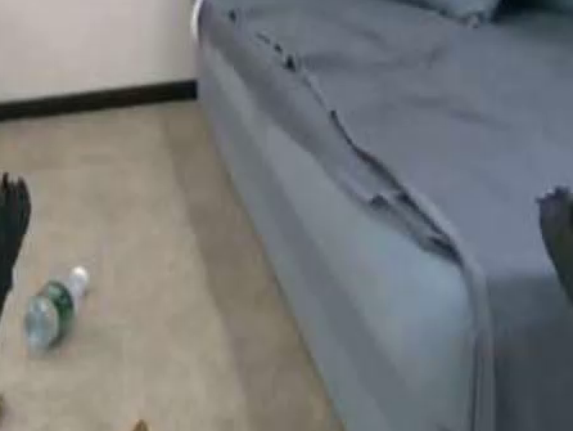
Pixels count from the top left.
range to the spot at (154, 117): 181.8 centimeters
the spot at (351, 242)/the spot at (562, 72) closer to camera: The spot at (351, 242)
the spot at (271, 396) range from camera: 92.2 centimeters
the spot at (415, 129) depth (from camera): 76.9 centimeters
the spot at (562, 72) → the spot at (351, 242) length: 48.6 centimeters
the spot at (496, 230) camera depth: 57.8 centimeters
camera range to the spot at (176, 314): 107.3 centimeters
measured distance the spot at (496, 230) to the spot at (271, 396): 44.5 centimeters
